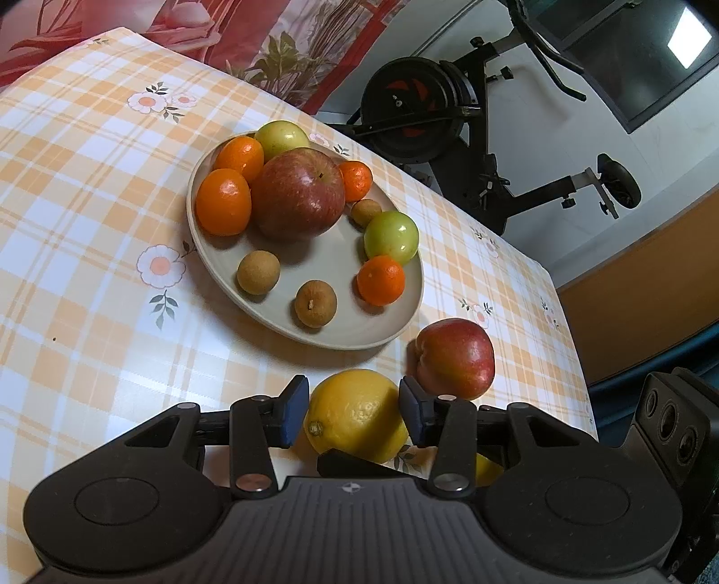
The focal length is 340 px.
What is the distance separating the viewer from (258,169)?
0.213m

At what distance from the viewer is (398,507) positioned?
0.053 meters

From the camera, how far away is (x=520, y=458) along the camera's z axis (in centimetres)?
6.4

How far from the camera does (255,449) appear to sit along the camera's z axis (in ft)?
0.241

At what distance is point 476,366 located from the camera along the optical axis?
0.740 feet

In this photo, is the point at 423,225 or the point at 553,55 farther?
the point at 553,55

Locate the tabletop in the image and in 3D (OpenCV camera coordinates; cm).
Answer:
(90, 278), at (-14.8, -1.4, 14.7)

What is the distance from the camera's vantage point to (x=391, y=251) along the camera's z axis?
25.9 centimetres

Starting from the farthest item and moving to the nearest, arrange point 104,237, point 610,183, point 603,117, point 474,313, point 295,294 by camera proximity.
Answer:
1. point 603,117
2. point 610,183
3. point 474,313
4. point 295,294
5. point 104,237

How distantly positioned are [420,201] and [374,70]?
1264mm

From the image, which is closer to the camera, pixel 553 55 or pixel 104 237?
pixel 104 237

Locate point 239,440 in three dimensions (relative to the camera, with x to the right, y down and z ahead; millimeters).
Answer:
(-28, 34, 76)

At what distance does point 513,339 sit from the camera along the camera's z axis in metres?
0.389

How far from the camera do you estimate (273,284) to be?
19.8cm

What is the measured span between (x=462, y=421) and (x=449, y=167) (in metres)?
1.330

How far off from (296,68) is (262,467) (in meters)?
0.853

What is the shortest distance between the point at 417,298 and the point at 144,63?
0.377 m

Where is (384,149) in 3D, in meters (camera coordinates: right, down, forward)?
(0.142, -0.672, 1.347)
